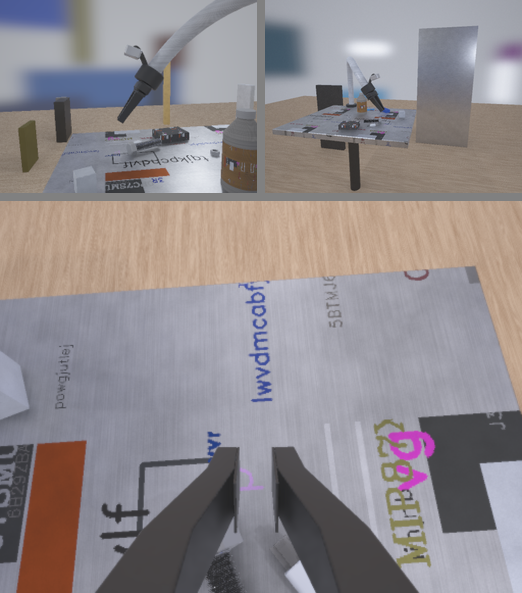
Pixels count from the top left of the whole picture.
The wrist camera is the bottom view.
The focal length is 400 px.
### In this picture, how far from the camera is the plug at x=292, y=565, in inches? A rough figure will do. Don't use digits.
nine inches

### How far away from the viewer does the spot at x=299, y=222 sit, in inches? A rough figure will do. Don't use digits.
fifty-one inches

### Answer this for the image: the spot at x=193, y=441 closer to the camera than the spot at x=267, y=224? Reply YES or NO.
YES

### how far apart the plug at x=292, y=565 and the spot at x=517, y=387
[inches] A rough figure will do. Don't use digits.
forty-three inches

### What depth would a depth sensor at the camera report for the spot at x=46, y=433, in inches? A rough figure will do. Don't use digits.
ten inches

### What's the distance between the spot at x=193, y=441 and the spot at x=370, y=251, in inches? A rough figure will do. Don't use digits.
forty-six inches

